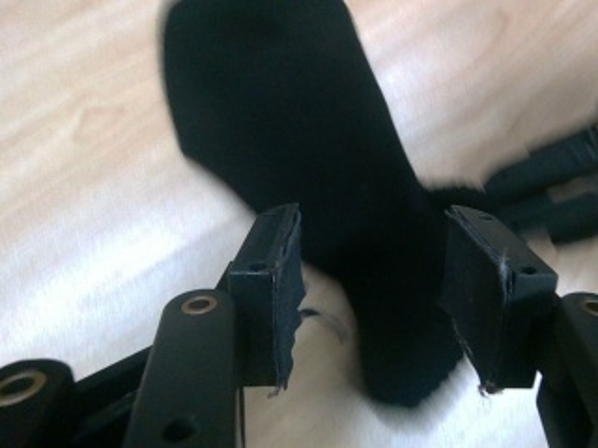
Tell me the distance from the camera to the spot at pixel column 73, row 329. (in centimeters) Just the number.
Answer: 14.2
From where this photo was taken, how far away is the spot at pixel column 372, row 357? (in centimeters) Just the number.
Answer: 14.0
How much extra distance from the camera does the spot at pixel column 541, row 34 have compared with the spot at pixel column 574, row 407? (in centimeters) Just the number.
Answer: 12.5
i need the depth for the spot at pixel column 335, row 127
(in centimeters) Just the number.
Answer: 16.1
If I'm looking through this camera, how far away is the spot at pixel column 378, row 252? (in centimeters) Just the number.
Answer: 14.3
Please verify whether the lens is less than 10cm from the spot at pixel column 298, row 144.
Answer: No
